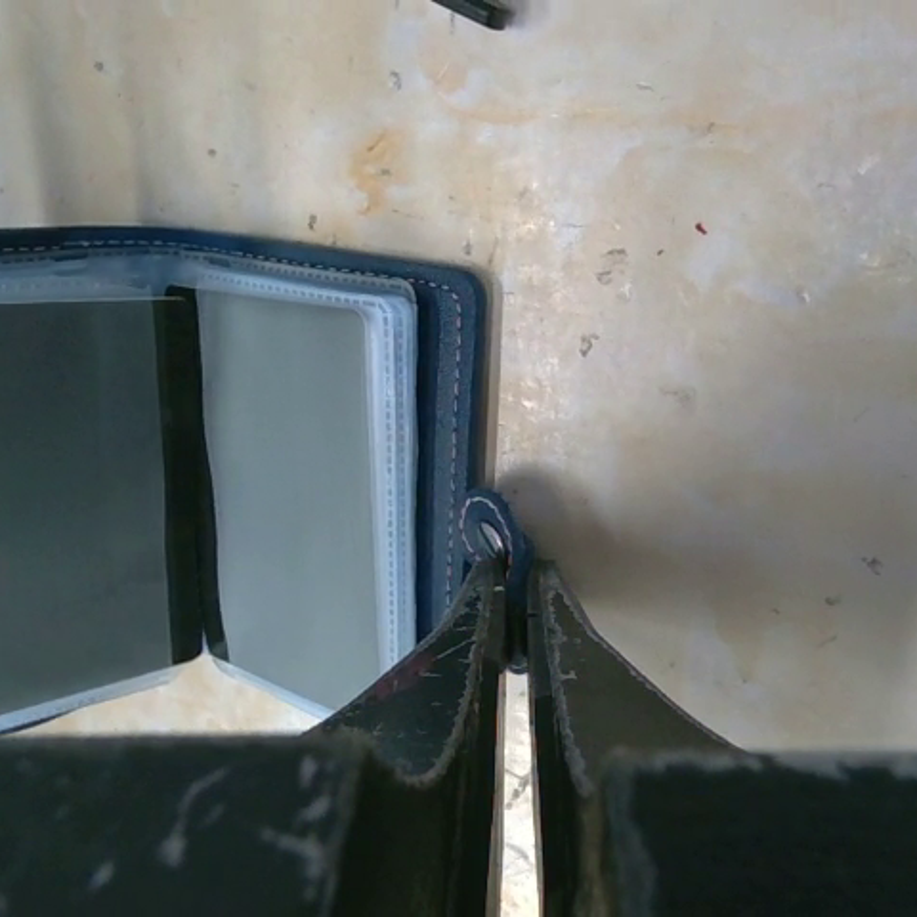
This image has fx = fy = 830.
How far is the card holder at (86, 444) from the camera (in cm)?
17.5
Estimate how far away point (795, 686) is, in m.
0.133
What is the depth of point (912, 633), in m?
0.122
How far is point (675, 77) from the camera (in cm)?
11.6
